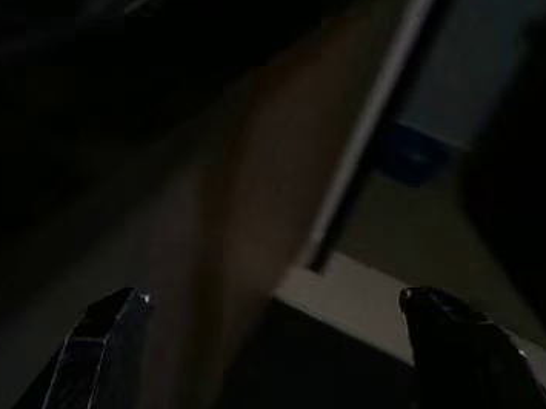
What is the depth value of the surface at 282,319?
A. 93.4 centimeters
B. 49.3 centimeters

A. 93.4 centimeters

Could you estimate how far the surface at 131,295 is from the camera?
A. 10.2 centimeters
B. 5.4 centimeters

A. 10.2 centimeters

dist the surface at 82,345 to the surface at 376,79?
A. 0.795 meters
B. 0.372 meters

A. 0.795 meters

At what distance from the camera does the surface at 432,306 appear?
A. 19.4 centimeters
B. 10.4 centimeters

B. 10.4 centimeters

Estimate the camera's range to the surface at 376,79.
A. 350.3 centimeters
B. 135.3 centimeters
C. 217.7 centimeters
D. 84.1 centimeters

D. 84.1 centimeters

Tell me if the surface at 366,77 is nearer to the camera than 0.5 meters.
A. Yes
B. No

B. No

